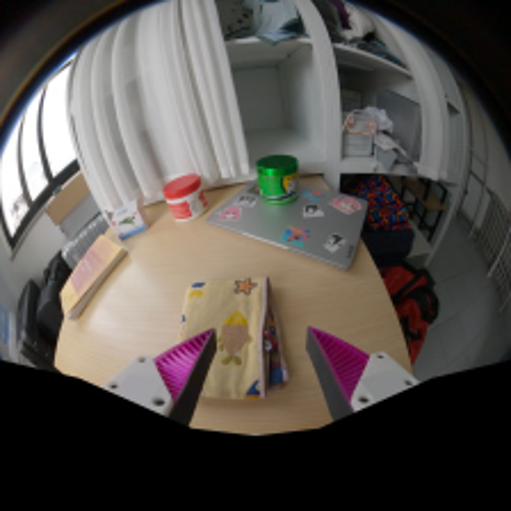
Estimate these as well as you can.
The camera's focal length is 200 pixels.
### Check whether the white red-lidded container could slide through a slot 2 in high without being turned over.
no

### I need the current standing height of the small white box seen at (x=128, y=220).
3.1 in

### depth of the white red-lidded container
16.6 in

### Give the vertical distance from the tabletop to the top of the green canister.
4.1 in

